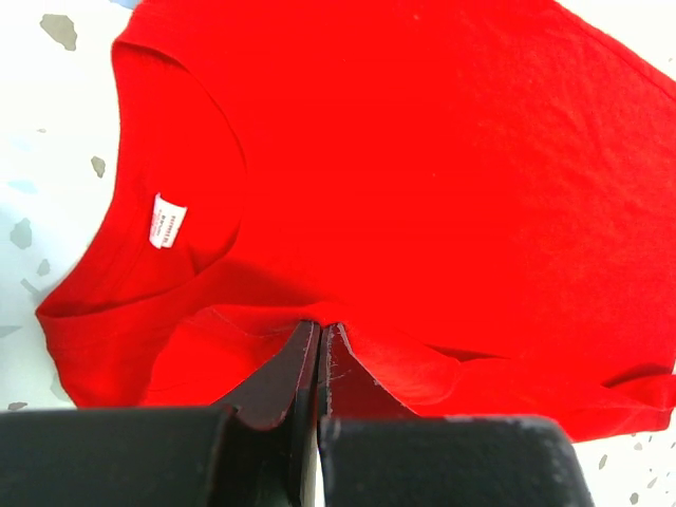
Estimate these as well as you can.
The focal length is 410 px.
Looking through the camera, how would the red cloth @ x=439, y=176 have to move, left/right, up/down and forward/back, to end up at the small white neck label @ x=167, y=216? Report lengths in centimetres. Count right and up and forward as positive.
[-17.2, -3.9, -8.7]
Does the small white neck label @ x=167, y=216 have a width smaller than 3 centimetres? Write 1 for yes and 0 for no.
1
